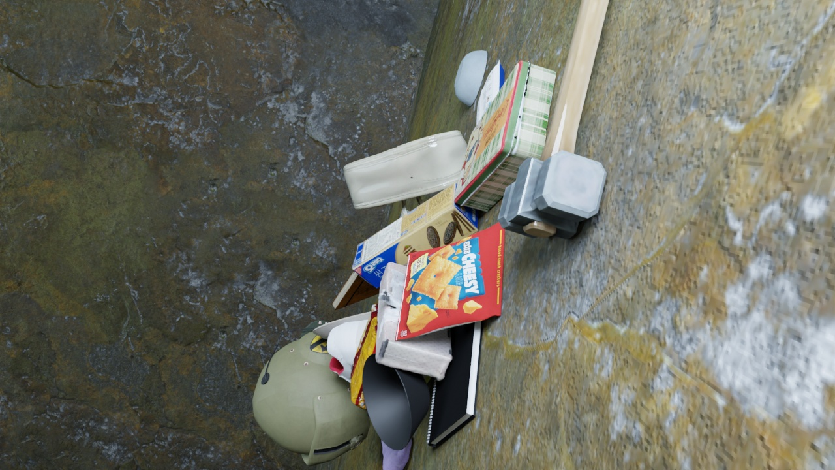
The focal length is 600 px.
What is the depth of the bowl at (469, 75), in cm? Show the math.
Opposite edges: (481, 50), (463, 103)
Actual size ≈ 10.8 cm
Apparent size = sqrt((481 - 463)^2 + (103 - 50)^2) = 56 px
Distance from the camera = focal length * actual size / apparent size = 600 * 10.8 / 56 = 115.7 cm
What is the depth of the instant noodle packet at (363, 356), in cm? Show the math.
Opposite edges: (375, 304), (359, 407)
Actual size ≈ 14.9 cm
Apparent size = sqrt((375 - 359)^2 + (407 - 304)^2) = 104 px
Distance from the camera = focal length * actual size / apparent size = 600 * 14.9 / 104 = 86.0 cm
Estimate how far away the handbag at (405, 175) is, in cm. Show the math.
Opposite edges: (347, 187), (466, 150)
Actual size ≈ 20.9 cm
Apparent size = sqrt((466 - 347)^2 + (187 - 150)^2) = 125 px
Distance from the camera = focal length * actual size / apparent size = 600 * 20.9 / 125 = 100.3 cm
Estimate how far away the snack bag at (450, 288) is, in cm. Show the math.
Opposite edges: (498, 224), (396, 339)
Actual size ≈ 18.2 cm
Apparent size = sqrt((498 - 396)^2 + (339 - 224)^2) = 154 px
Distance from the camera = focal length * actual size / apparent size = 600 * 18.2 / 154 = 70.9 cm
